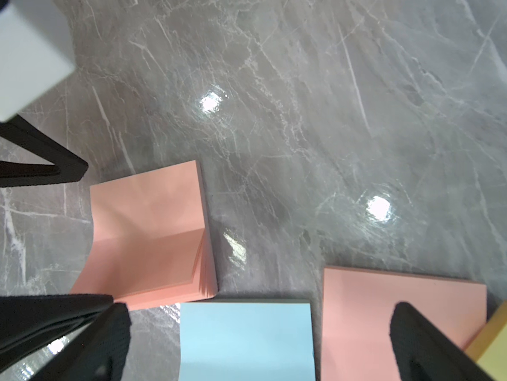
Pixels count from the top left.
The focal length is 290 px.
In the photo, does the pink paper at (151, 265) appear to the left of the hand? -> yes
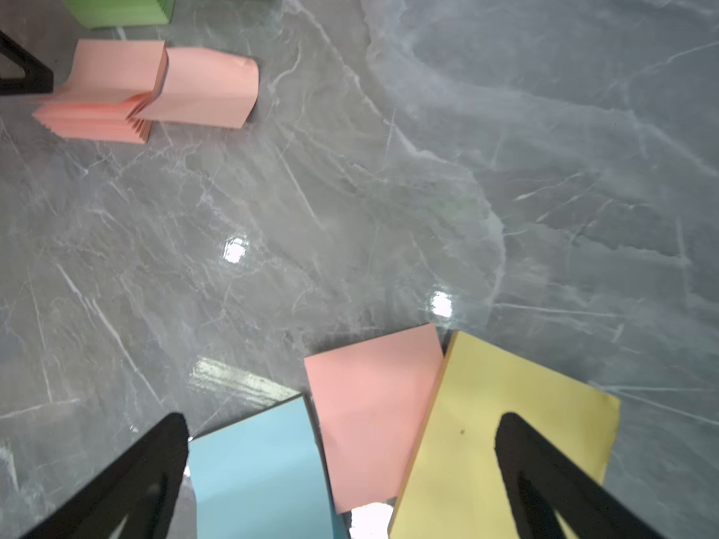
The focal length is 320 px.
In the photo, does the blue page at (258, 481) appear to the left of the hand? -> yes
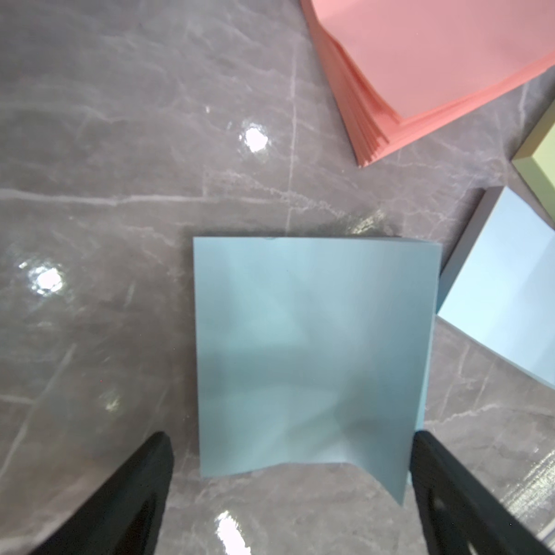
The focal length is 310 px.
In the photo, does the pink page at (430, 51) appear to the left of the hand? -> no
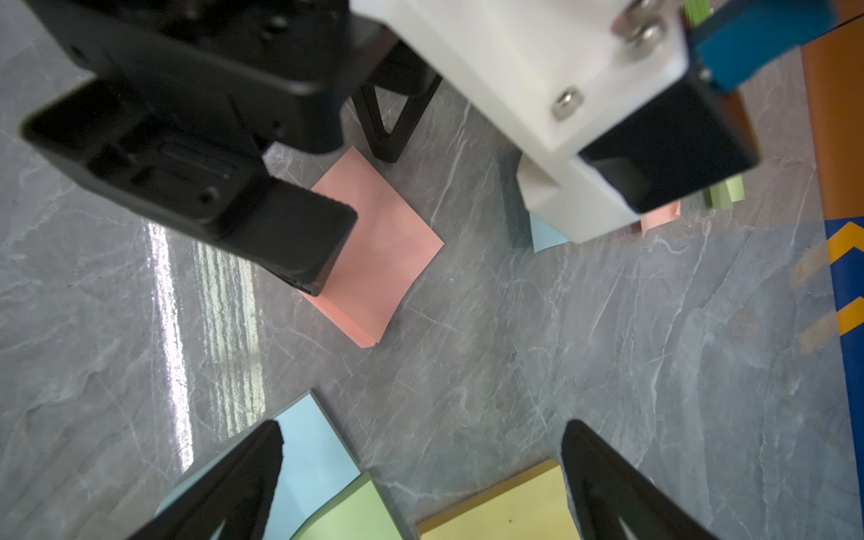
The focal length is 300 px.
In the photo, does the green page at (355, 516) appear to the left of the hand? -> yes
